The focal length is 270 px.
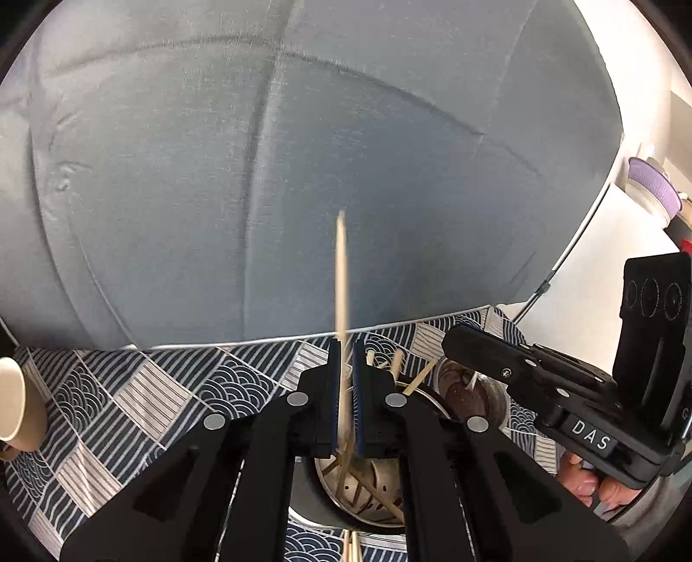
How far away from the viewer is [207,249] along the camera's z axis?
0.202 meters

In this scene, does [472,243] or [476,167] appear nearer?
[476,167]

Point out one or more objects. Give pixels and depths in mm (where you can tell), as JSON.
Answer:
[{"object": "metal utensil holder", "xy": [372, 488]}, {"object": "grey cushion", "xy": [303, 172], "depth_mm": 188}, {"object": "beige cup", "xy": [17, 406]}, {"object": "blurred wooden chopstick", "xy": [341, 277]}]

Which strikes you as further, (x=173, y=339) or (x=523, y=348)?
(x=173, y=339)

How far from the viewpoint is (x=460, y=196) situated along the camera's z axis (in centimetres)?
26.7

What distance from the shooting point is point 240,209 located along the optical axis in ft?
0.623

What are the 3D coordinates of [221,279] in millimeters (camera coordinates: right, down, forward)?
(-115, -2, 232)

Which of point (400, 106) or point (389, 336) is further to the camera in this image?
point (389, 336)

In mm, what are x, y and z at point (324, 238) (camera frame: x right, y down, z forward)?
(-18, -40, 243)

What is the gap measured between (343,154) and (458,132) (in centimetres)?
11.5

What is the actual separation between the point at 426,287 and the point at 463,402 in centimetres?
18.5

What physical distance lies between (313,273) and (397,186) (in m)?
0.120

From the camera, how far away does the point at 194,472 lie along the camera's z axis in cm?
4.3

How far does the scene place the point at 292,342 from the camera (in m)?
0.347

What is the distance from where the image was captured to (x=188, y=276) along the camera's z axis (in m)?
0.213

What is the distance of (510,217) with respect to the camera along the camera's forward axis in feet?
1.102

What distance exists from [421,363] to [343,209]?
0.284 meters

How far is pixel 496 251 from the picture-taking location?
0.388 m
